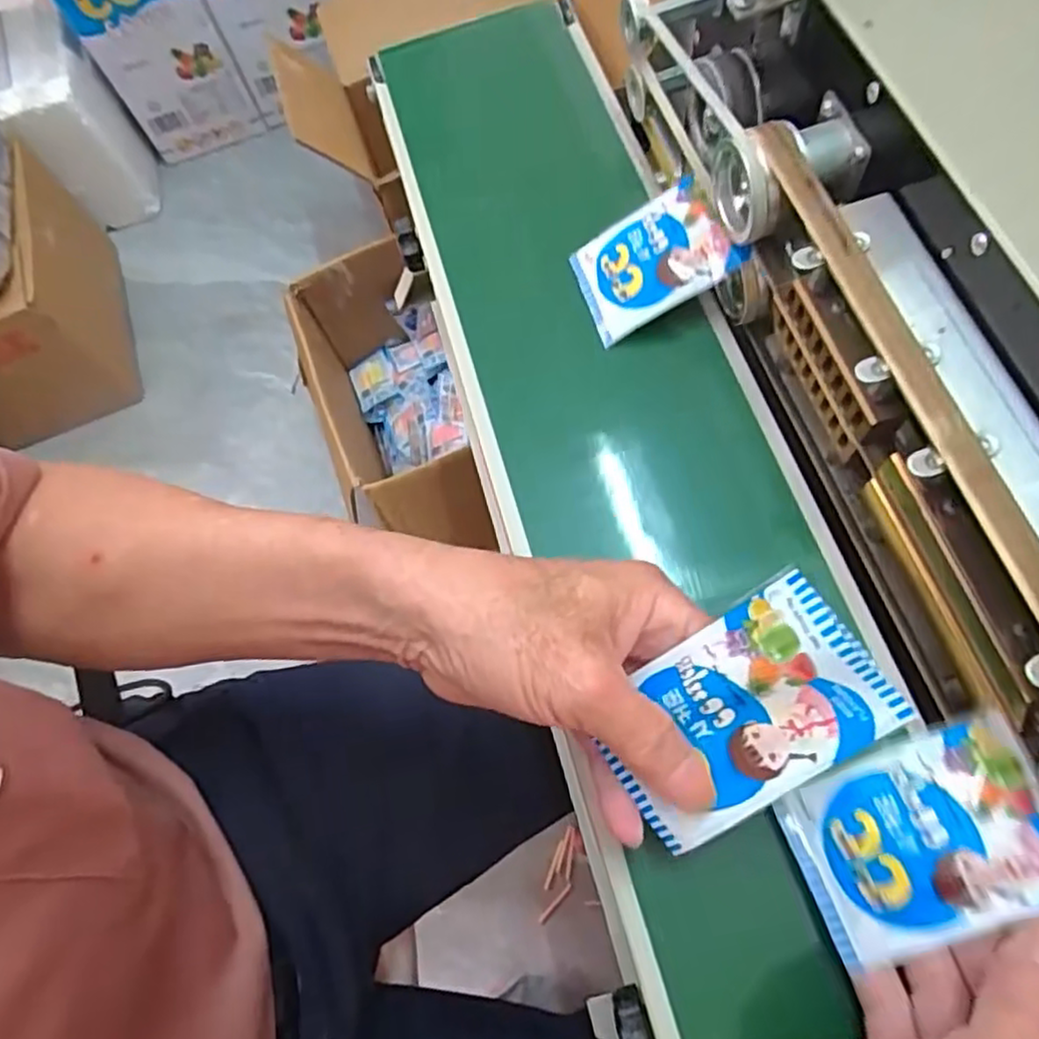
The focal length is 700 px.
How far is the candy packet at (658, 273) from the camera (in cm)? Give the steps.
Edge pixels: (588, 310), (720, 222)
True span ≈ 8.7 cm
Span in the image = sqrt((720 - 588)^2 + (310 - 222)^2) = 159 px
Distance = focal length * true span / span in the image = 700 * 8.7 / 159 = 38.3 cm
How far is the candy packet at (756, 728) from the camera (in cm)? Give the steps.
Edge pixels: (628, 794), (857, 639)
True span ≈ 10.0 cm
Span in the image = sqrt((857 - 628)^2 + (794 - 639)^2) = 277 px
Distance = focal length * true span / span in the image = 700 * 10.0 / 277 = 25.3 cm
